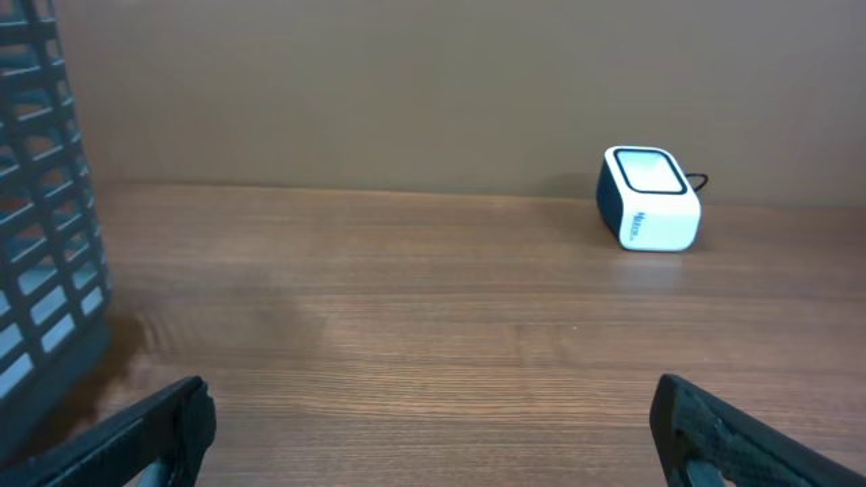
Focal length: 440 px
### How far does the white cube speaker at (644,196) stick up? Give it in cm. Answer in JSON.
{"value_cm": 8.5}

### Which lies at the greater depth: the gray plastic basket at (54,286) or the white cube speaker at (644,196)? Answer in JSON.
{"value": "white cube speaker"}

